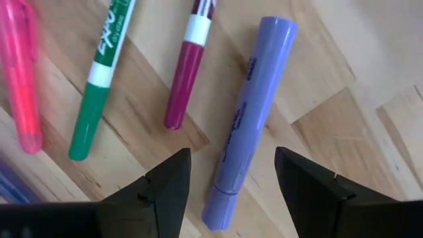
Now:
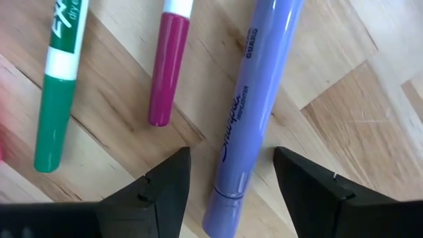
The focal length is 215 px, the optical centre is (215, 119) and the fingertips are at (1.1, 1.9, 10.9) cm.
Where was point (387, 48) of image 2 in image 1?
[363, 79]
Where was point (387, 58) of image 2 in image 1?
[363, 87]
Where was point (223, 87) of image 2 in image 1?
[227, 102]
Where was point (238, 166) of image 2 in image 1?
[235, 166]
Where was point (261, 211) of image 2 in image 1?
[251, 209]
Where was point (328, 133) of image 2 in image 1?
[313, 145]
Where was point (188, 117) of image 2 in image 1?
[196, 124]
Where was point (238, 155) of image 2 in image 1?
[236, 156]
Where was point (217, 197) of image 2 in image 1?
[216, 193]
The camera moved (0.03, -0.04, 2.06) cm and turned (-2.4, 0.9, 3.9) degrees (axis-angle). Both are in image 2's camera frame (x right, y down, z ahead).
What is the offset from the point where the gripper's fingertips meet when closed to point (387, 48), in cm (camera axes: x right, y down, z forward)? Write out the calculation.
Same point in image 1: (363, 79)
Lens distortion: small
Without the rotation = (363, 79) rotated by (2.4, -0.9, -3.9) degrees = (356, 60)
Disparity in x = 356 - 387 = -31 px
Pixels from centre = 356 - 215 = 141 px
Depth = (focal length · move right - pixels from centre · move ahead) / disparity = (215 · 0.03 - 141 · 2.06) / (-31) = (6.45 - 290.46) / (-31) = -284.01 / (-31) = 9.2 cm
Right of the camera = (x - centre x) · depth / focal length = (387 - 215) · 9.2 / 215 = 7.4 cm
Down from the camera = (y - centre y) · depth / focal length = (48 - 119) · 9.2 / 215 = -3.0 cm
Offset = (right, down, depth) - fingertips = (7.4, -3.0, 9.2) - (1.1, 1.9, 10.9) = (6.3, -4.9, -1.7) cm
If I closed now, would that point be between the fingertips? no
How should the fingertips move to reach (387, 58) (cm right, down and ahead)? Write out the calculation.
Same point in image 1: (363, 87)
Lens distortion: small
Without the rotation = (363, 87) rotated by (2.4, -0.9, -3.9) degrees = (356, 68)
Disparity in x = 356 - 387 = -31 px
Pixels from centre = 356 - 215 = 141 px
Depth = (focal length · move right - pixels from centre · move ahead) / disparity = (215 · 0.03 - 141 · 2.06) / (-31) = (6.45 - 290.46) / (-31) = -284.01 / (-31) = 9.2 cm
Right of the camera = (x - centre x) · depth / focal length = (387 - 215) · 9.2 / 215 = 7.4 cm
Down from the camera = (y - centre y) · depth / focal length = (58 - 119) · 9.2 / 215 = -2.6 cm
Offset = (right, down, depth) - fingertips = (7.4, -2.6, 9.2) - (1.1, 1.9, 10.9) = (6.3, -4.5, -1.7) cm
If I closed now, would that point be between the fingertips? no
